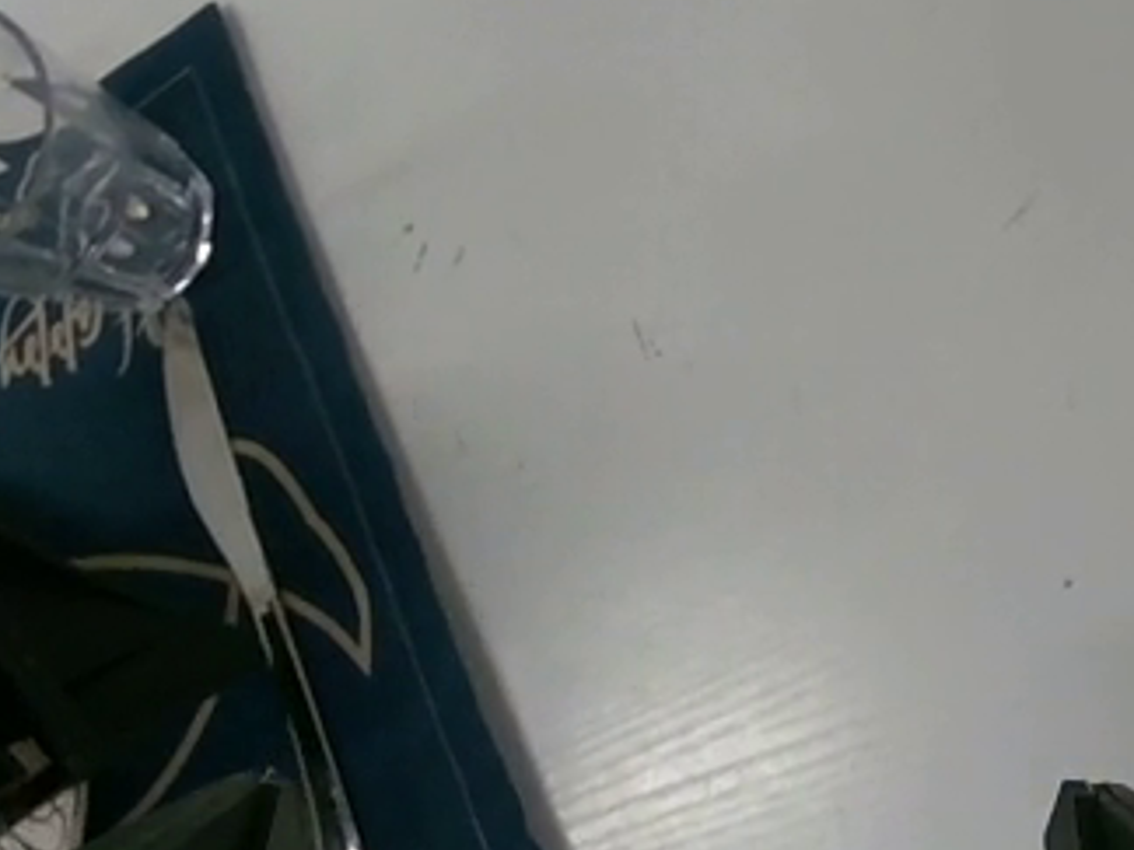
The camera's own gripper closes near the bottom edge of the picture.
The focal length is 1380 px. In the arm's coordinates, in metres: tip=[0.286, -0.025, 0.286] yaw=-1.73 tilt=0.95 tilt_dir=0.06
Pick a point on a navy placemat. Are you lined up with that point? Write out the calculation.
Navy placemat: at (36, 400)
Spot straight below the gripper: (977, 736)
Error right in the image ≈ -0.338 m
Error up in the image ≈ 0.121 m
Image right, in the arm's axes = (cos(yaw), sin(yaw)) = (cos(-1.73), sin(-1.73)) = (-0.159, -0.987)
Image up, in the arm's axes = (-sin(yaw), cos(yaw)) = (0.987, -0.159)
Move = error right · image right + error up · image up = -0.338 · (-0.159, -0.987) + 0.121 · (0.987, -0.159) = (0.173, 0.314) m
Target = tip + move = (0.286, -0.025) + (0.173, 0.314) = (0.459, 0.289) m
Length of the move = √(0.173² + 0.314²) = 0.359 m
Lined up (within 0.02 m)? 0.359 ≥ 0.02, so no
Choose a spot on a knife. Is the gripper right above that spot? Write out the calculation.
Knife: at (190, 400)
Spot straight below the gripper: (977, 736)
Error right in the image ≈ -0.271 m
Error up in the image ≈ 0.117 m
Image right, in the arm's axes = (cos(yaw), sin(yaw)) = (cos(-1.73), sin(-1.73)) = (-0.159, -0.987)
Image up, in the arm's axes = (-sin(yaw), cos(yaw)) = (0.987, -0.159)
Move = error right · image right + error up · image up = -0.271 · (-0.159, -0.987) + 0.117 · (0.987, -0.159) = (0.159, 0.249) m
Target = tip + move = (0.286, -0.025) + (0.159, 0.249) = (0.445, 0.224) m
Length of the move = √(0.159² + 0.249²) = 0.295 m
Lined up (within 0.02 m)? 0.295 ≥ 0.02, so no
